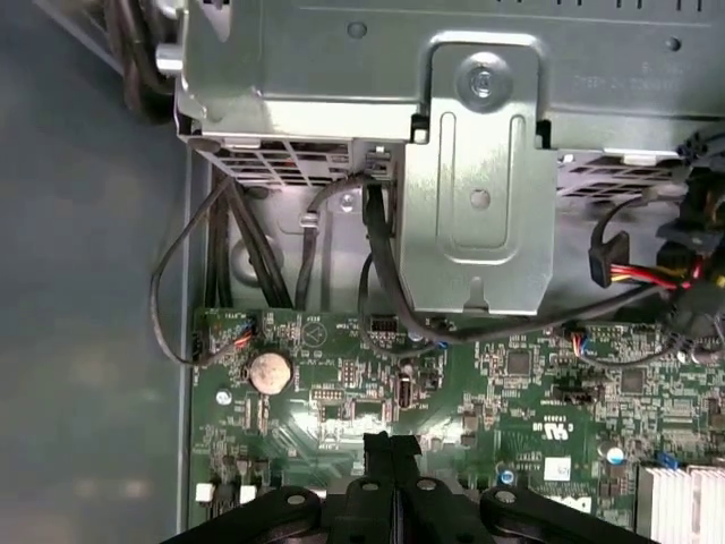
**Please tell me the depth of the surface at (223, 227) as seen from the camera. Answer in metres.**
Around 0.235 m.

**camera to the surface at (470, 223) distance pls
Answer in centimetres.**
Around 14.0 cm.

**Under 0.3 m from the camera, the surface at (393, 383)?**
Yes.

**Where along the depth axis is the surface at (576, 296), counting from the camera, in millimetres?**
Around 236 mm.

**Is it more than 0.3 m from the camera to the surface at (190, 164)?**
No.

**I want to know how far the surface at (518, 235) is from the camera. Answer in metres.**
Around 0.140 m.

